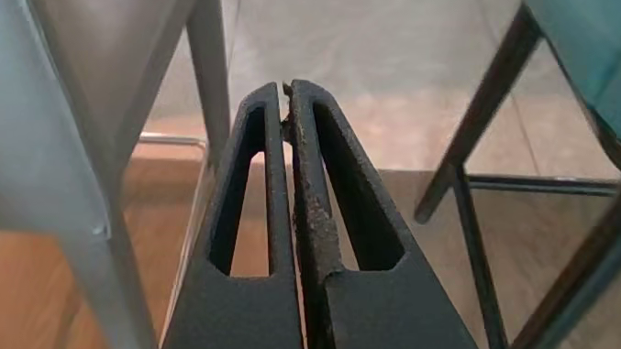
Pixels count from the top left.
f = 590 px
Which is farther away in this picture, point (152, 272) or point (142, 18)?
point (152, 272)
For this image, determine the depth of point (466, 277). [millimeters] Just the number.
1006
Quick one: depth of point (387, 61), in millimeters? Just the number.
1333
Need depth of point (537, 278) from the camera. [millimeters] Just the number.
1009
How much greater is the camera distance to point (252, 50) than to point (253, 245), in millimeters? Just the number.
321
